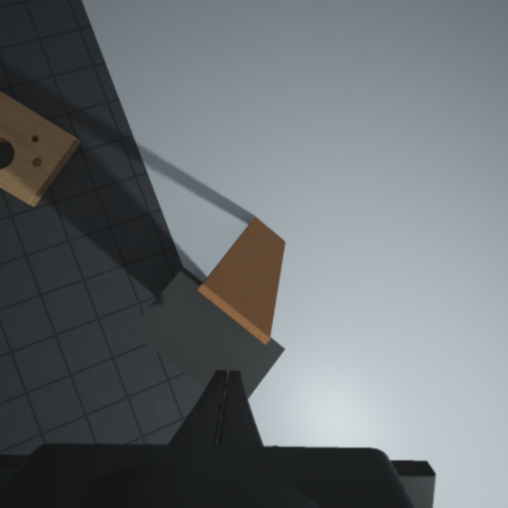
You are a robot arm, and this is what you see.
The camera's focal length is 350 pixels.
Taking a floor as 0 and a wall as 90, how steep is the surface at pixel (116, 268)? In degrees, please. 0
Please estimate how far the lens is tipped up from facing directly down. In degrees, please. 10
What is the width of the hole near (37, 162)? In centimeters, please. 0.9
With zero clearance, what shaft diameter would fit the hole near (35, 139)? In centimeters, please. 0.7
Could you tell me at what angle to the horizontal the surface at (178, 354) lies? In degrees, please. 0
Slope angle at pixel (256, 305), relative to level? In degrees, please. 65
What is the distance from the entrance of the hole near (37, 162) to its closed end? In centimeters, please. 0.7
